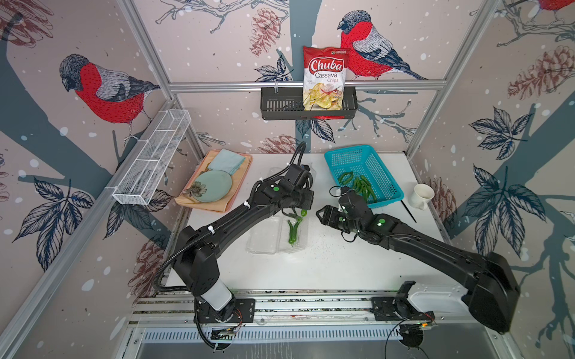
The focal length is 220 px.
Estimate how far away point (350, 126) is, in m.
1.14
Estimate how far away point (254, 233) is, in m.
0.93
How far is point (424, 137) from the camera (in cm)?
113.3
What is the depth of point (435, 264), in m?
0.48
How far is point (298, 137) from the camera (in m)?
1.18
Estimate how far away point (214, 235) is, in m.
0.46
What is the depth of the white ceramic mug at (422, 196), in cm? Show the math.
True size ≈ 11.1 cm
Edge pixels: (416, 207), (427, 185)
Size in pixels = √((427 − 416)² + (207 − 185)²) = 25 px
Distance from the camera = focal length × true size ÷ size in pixels = 220 × 11.1 ÷ 25 = 97.7 cm
